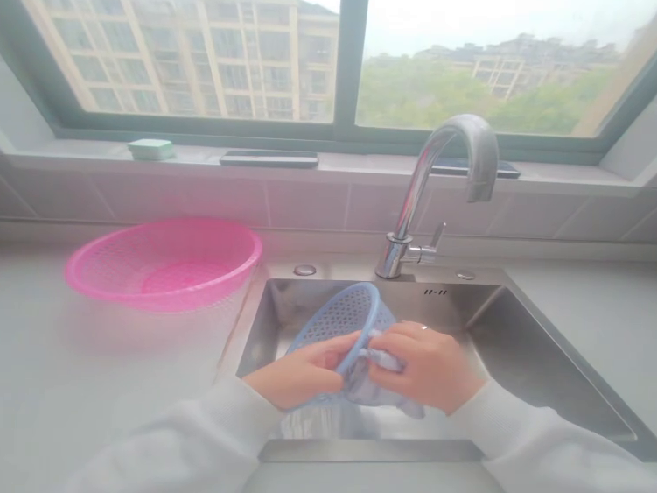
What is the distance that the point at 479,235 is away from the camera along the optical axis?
22.54 inches

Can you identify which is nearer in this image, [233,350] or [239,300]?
[233,350]

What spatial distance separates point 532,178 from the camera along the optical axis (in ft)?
1.68

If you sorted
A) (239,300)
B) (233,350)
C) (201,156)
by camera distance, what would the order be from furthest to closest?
1. (201,156)
2. (239,300)
3. (233,350)

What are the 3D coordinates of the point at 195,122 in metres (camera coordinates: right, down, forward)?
(-0.285, -0.352, 0.646)

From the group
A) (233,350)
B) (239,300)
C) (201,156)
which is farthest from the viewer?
(201,156)

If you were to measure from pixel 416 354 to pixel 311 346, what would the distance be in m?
0.11

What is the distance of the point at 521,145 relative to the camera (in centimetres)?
61.4

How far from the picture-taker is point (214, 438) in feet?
0.67

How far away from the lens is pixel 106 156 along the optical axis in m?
0.51

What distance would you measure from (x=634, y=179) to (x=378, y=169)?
481 mm

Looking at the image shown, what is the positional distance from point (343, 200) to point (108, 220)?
0.47 metres

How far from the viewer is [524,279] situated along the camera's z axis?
601mm

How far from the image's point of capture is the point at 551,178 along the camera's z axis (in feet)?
1.69

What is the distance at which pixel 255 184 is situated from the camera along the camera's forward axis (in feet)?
1.69

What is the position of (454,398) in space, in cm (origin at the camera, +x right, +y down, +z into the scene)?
(11.9, 19.2, 24.1)

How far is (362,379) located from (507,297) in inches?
15.07

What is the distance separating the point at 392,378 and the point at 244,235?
0.44 m

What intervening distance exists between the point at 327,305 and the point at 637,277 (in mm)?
717

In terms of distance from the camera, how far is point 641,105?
53.0 cm

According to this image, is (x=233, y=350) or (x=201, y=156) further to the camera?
(x=201, y=156)

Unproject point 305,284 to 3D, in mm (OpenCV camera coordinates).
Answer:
(-47, 105, 567)
